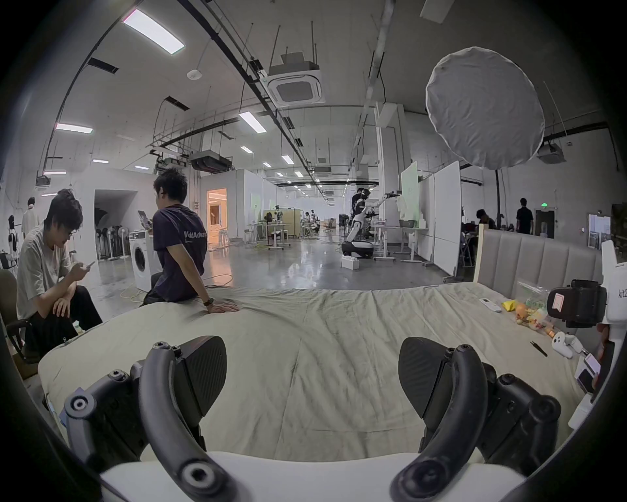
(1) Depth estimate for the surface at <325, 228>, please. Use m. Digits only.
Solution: 6.96
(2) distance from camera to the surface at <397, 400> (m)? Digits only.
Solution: 0.29
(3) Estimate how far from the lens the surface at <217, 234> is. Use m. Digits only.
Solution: 6.80
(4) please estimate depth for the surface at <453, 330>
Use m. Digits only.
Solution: 0.51
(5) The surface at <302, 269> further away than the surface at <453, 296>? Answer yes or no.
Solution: Yes
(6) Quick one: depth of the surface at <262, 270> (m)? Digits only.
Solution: 3.30
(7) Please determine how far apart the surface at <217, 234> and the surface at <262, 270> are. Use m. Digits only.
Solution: 4.68
